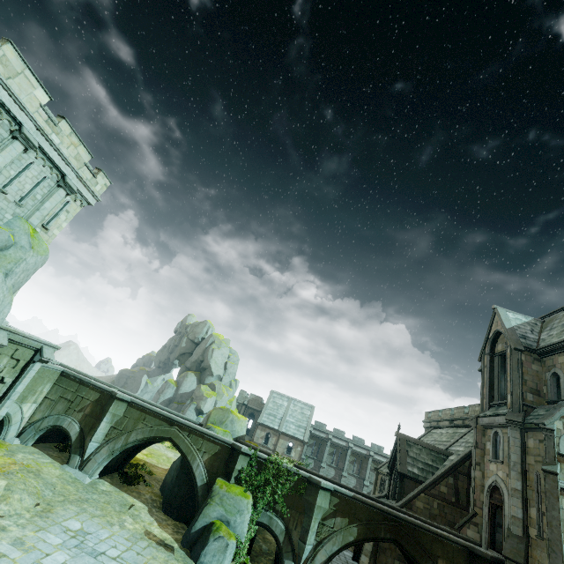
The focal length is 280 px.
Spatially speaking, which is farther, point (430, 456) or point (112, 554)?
point (430, 456)

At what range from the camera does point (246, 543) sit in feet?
49.9

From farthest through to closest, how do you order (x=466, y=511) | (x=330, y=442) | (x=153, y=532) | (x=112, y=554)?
(x=330, y=442), (x=466, y=511), (x=153, y=532), (x=112, y=554)

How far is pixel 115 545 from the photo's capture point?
12414mm

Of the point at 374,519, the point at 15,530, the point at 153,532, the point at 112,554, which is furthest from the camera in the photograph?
the point at 374,519

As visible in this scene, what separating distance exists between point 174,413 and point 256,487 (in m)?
8.84

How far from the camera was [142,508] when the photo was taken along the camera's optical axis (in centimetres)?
1669

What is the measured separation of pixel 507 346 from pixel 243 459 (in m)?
20.9

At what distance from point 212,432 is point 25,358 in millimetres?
12508

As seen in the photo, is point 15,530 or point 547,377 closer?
point 15,530

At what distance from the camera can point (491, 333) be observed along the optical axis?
2411 cm

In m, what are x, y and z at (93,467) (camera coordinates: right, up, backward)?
(-11.79, -11.62, -17.67)

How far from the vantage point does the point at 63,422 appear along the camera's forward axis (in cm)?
1888

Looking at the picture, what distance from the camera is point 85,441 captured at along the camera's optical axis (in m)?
18.5

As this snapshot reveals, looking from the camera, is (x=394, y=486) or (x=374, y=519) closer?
(x=374, y=519)

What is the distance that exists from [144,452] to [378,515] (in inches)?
906

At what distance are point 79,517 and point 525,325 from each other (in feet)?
104

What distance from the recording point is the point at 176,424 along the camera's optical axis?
61.8ft

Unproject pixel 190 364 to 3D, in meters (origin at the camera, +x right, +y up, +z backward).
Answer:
(-17.43, -15.74, -53.88)

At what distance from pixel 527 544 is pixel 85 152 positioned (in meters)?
33.9

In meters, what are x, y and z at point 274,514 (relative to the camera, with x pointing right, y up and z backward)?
(-0.44, -13.50, -16.39)

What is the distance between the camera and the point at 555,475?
14945mm

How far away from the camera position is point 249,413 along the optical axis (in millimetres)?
53156
